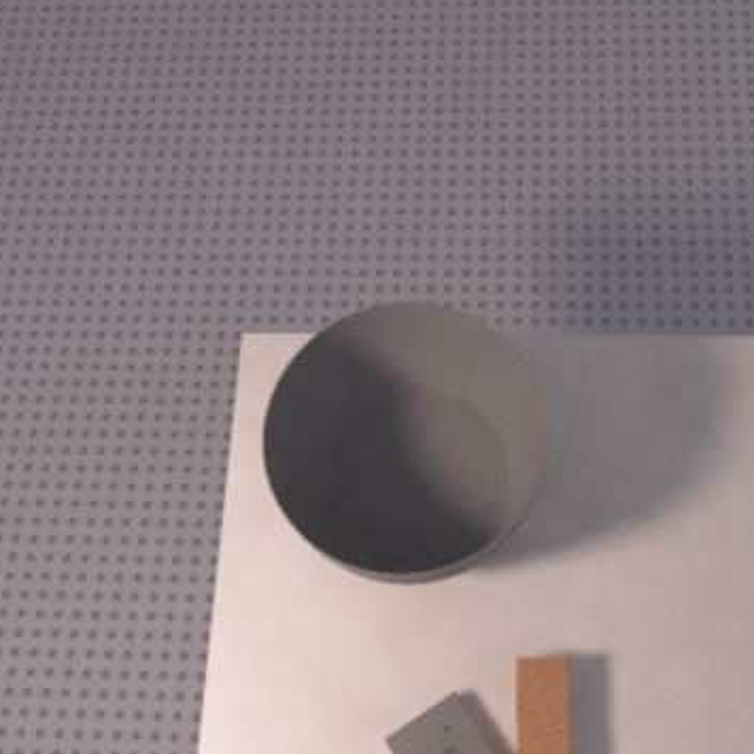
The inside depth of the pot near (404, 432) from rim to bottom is 6in.
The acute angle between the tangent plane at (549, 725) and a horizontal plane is 0 degrees.
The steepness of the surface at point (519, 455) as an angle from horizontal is 61 degrees.
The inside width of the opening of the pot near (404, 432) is 10in.
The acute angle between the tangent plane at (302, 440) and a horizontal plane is 70 degrees.
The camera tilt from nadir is 22 degrees.
